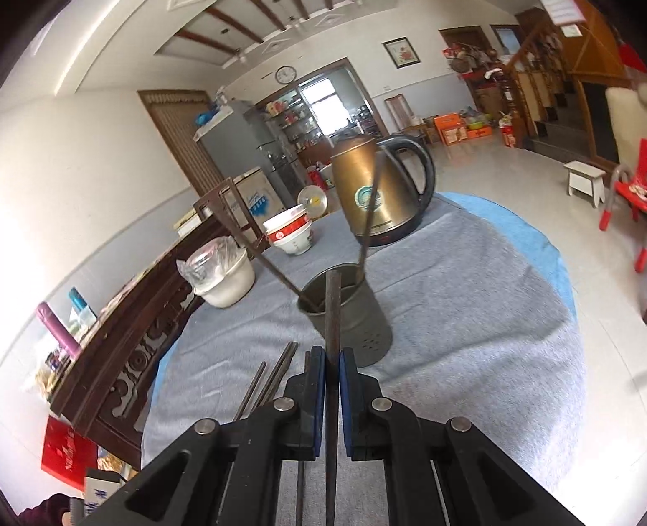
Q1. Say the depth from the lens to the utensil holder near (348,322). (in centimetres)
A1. 24.6 cm

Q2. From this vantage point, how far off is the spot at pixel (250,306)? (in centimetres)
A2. 56.4 cm

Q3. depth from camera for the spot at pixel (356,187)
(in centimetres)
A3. 45.6 cm

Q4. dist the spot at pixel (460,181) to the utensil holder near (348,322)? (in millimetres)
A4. 2360 mm

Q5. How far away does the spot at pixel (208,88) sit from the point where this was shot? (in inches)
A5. 124.8 in

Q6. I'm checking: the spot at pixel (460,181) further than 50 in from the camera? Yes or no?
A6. Yes

